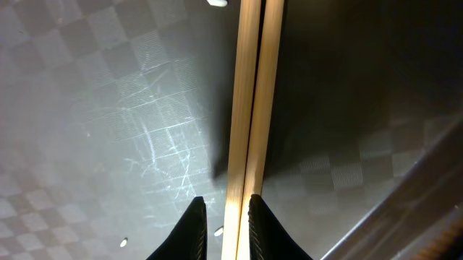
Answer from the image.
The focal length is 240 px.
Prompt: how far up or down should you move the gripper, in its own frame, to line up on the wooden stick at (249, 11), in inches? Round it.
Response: 3 up

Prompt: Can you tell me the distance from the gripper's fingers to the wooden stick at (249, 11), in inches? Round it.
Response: 3

